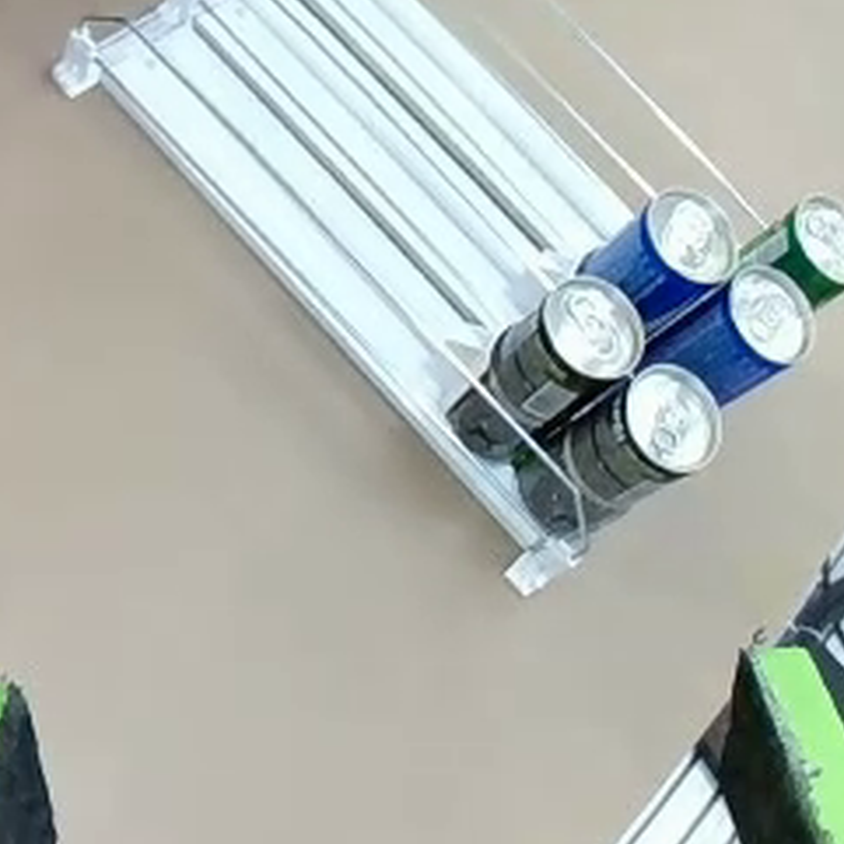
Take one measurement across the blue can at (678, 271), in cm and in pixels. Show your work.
Physical size ≈ 4.8 cm
Edges: (636, 221), (701, 299)
Size in the image = sqrt((701 - 636)^2 + (299 - 221)^2) = 102 px
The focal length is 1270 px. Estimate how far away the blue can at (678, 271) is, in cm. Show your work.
Depth = focal length * physical size / size in the image = 1270 * 4.8 / 102 = 59.8 cm
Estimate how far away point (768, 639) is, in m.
0.68
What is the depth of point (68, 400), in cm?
60.9
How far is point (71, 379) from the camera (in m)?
0.61
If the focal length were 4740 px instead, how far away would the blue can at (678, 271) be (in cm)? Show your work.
Depth = focal length * physical size / size in the image = 4740 * 4.8 / 102 = 223.1 cm
